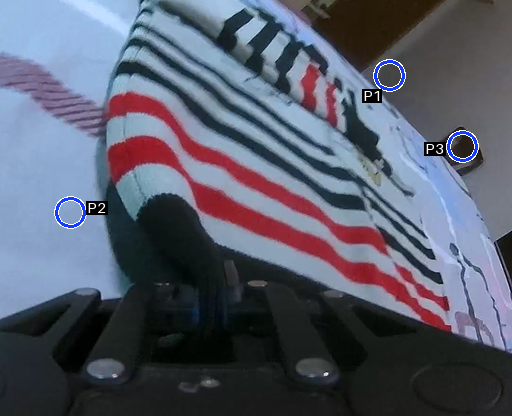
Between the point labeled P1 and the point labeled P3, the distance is 1.07 m.
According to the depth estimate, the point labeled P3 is 2.05 m from the camera.
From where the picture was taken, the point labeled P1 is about 2.78 m away.
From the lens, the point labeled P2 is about 0.12 m away.
